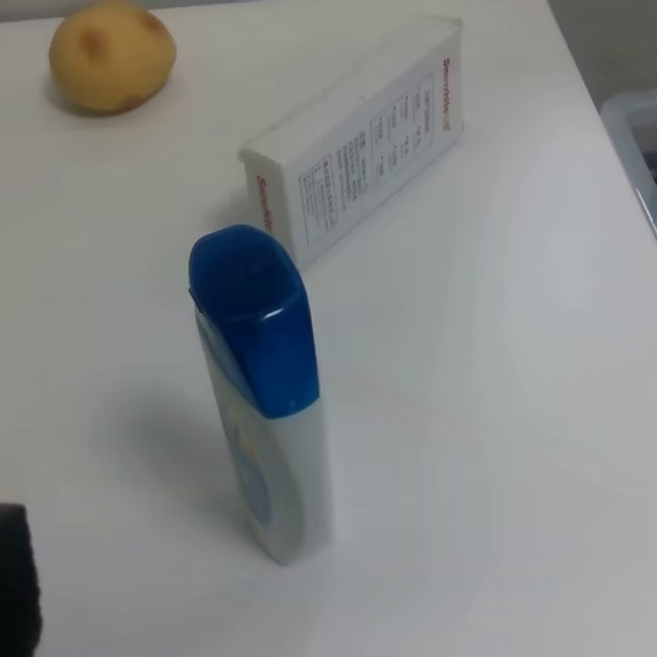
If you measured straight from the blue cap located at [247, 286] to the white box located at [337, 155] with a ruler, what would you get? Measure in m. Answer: Approx. 0.211 m
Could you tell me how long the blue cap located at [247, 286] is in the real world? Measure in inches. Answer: Approx. 2.5 in
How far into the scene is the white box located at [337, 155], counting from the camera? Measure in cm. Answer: Approx. 46.6 cm
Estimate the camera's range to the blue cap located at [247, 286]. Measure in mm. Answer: Approx. 272 mm
